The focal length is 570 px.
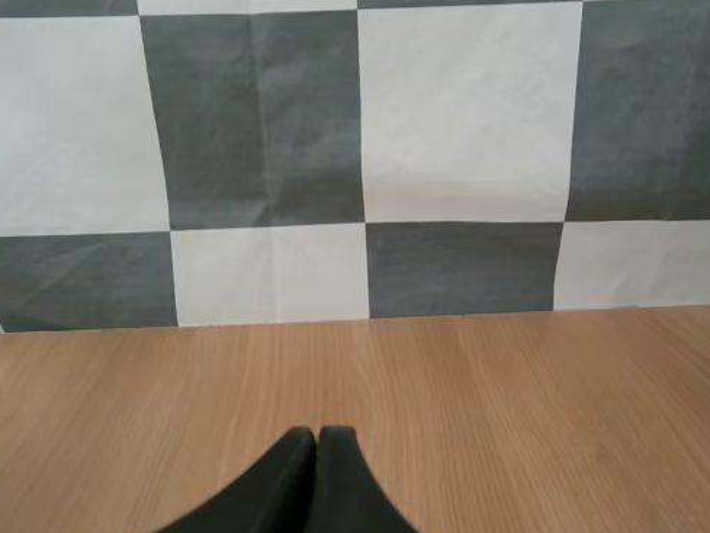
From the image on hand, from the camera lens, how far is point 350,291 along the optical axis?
0.469 meters

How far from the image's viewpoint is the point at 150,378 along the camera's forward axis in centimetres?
40.0

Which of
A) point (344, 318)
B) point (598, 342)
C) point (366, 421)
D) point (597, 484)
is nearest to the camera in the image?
point (597, 484)

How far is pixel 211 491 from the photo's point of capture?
0.302 meters

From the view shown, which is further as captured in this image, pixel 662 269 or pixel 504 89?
pixel 662 269

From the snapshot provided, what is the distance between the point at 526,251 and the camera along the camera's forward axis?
45.2 cm

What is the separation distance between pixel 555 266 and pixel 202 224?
28.8 cm

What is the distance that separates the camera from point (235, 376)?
0.399 meters

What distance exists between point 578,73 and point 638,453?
26.3 centimetres

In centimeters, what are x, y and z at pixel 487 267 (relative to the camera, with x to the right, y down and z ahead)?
(10.9, 0.1, 45.9)

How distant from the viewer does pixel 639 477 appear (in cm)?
29.9

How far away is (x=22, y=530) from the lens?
0.282 metres

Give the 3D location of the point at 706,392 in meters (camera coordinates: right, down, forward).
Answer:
(0.239, 0.086, 0.365)

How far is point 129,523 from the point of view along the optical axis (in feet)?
0.930

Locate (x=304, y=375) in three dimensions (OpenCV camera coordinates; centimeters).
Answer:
(-3.6, 7.8, 39.8)

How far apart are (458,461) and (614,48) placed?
30.4 cm

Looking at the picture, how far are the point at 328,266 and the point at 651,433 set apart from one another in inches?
10.39

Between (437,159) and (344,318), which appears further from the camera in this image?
(344,318)

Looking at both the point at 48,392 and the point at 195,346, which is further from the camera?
the point at 195,346

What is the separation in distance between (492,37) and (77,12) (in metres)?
0.295

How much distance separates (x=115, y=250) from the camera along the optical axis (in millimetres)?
458

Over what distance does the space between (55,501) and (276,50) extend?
325 millimetres

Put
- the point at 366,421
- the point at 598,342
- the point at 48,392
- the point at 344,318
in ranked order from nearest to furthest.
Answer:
the point at 366,421 → the point at 48,392 → the point at 598,342 → the point at 344,318
